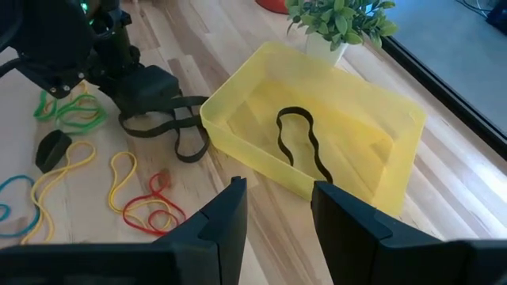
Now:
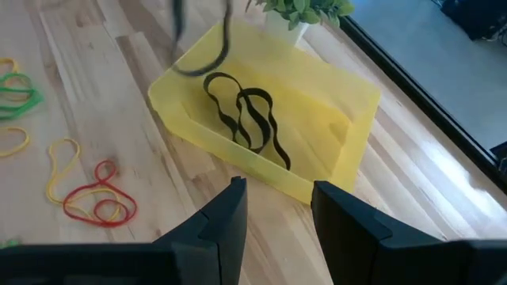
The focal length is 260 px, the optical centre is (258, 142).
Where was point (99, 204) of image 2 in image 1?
[153, 214]
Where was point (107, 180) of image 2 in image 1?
[159, 192]
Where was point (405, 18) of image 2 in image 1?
[446, 32]
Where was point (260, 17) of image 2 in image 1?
[301, 40]
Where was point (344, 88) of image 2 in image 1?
[386, 107]
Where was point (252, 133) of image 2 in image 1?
[293, 150]
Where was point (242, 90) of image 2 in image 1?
[282, 109]
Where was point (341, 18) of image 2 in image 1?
[383, 38]
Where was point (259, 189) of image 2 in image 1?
[302, 206]
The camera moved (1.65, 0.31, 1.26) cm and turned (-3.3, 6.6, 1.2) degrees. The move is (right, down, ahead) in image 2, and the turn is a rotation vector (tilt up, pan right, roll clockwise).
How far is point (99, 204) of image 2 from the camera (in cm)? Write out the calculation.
In image 1: (153, 214)
Lens distortion: small
With the camera's turn undone = (153, 214) rotated by (3.3, -6.6, -1.2) degrees = (120, 204)
Shift in x = 120 - 99 = 21 px
Pixels from centre = 120 - 258 = -138 px
Depth = (focal length × move right - pixels from centre × move ahead) / shift = (260 × 1.65 - (-138) × 1.26) / 21 = (429 - (-173.88)) / 21 = 602.88 / 21 = 28.7 cm
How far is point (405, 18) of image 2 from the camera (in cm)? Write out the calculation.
In image 1: (446, 32)
Lens distortion: small
With the camera's turn undone = (446, 32) rotated by (3.3, -6.6, -1.2) degrees = (405, 19)
Shift in y = 19 - 18 = 1 px, too small to triangulate
Depth by eye ≈ 229.0 cm
